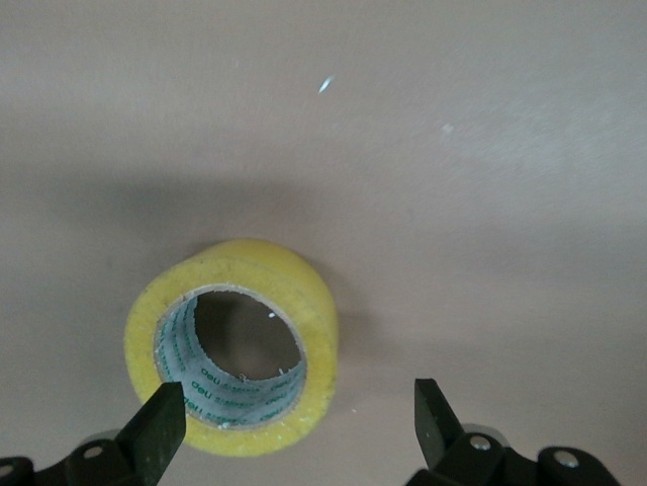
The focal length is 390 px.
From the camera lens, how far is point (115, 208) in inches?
8.93

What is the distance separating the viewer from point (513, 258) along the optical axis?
215mm

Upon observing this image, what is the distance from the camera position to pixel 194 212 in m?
0.22

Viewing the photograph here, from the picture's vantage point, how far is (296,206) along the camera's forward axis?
21.9cm

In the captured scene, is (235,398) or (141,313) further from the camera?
(235,398)

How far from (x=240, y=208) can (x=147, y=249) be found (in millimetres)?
63

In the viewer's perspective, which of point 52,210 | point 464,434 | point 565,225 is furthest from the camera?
point 52,210

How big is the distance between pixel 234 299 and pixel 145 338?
57mm

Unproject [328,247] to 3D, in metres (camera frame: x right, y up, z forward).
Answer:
(0.001, -0.002, 0.222)

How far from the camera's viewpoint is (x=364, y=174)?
212 millimetres

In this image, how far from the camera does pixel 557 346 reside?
220 mm

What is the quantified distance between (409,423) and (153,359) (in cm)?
15.5

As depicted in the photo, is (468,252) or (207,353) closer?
(468,252)

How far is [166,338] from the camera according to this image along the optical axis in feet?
0.66

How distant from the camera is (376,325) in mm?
227

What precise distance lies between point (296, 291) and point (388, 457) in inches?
5.43

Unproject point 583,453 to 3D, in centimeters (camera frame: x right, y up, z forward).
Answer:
(6.3, -5.1, 9.5)

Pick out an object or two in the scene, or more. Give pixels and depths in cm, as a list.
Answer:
- grey inner core (203, 380): 22.3 cm
